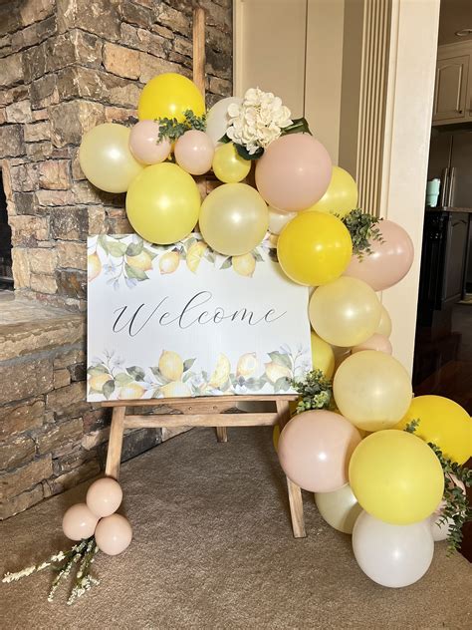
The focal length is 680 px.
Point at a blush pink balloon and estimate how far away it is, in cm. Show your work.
Pixel: (318, 450)
Endpoints: (308, 489), (328, 412)
Span in the image = √((328 - 308)² + (489 - 412)²) = 80 px
Real span ≈ 21.0 cm
Distance = focal length × real span / span in the image = 680 × 21.0 / 80 = 178.5 cm
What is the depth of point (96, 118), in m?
2.158
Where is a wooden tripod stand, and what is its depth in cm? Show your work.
Pixel: (202, 406)
Endpoints: (194, 11), (298, 537)
Span in the image = √((298 - 194)² + (537 - 11)²) = 536 px
Real span ≈ 155.6 cm
Distance = focal length × real span / span in the image = 680 × 155.6 / 536 = 197.4 cm
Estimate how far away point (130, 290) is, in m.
1.927
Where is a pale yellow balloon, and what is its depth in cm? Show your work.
Pixel: (372, 390)
Endpoints: (348, 357), (396, 422)
Span in the image = √((396 - 348)² + (422 - 357)²) = 81 px
Real span ≈ 21.3 cm
Distance = focal length × real span / span in the image = 680 × 21.3 / 81 = 178.8 cm
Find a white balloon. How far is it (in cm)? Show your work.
Pixel: (392, 550)
Endpoints: (353, 538), (430, 561)
Span in the image = √((430 - 353)² + (561 - 538)²) = 80 px
Real span ≈ 20.3 cm
Distance = focal length × real span / span in the image = 680 × 20.3 / 80 = 172.6 cm
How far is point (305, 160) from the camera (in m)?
1.760
